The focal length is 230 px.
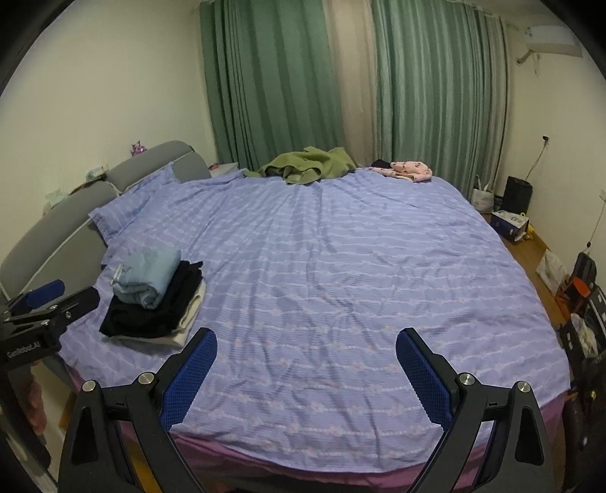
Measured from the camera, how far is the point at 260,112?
2046mm

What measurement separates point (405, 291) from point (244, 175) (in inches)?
58.95

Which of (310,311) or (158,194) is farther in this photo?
(158,194)

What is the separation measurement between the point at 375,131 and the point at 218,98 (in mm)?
1691

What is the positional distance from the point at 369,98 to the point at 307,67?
68.8 centimetres

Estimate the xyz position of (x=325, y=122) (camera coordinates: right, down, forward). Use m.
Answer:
(0.197, -1.375, 2.043)

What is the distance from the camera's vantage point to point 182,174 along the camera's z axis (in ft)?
4.674

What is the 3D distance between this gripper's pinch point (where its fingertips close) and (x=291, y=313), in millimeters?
490

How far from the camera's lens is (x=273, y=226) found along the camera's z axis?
943 mm

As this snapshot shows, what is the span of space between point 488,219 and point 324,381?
2648 mm

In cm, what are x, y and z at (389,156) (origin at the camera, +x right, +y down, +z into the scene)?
(86.1, -106.3, 213.7)

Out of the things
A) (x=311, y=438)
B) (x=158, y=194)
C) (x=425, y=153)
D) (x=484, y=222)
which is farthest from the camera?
(x=425, y=153)

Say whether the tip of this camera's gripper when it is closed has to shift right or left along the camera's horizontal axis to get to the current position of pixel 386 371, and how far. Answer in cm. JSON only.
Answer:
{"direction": "right", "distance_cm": 17.5}

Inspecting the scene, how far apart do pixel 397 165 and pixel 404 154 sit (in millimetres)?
813

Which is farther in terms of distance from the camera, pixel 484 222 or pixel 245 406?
pixel 484 222

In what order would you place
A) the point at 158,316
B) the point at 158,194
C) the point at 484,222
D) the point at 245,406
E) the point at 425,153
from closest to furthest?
the point at 245,406
the point at 158,316
the point at 484,222
the point at 158,194
the point at 425,153

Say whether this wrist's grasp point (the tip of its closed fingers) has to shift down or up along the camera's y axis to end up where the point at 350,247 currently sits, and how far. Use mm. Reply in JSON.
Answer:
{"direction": "up", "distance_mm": 81}

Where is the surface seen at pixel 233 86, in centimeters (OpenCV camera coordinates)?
(-74.5, -176.3, 181.0)

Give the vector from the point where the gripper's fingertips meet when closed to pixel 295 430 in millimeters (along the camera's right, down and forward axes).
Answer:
(-22, 302, 245)

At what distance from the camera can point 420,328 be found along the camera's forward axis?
0.523 metres

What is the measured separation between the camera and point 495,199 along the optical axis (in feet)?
6.640

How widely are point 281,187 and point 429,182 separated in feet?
3.269

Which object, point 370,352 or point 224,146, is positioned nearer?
point 370,352

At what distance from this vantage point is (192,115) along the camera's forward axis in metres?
1.885

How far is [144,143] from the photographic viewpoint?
1347mm

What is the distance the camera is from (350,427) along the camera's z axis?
14.47 inches

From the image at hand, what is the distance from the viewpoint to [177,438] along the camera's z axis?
0.358m
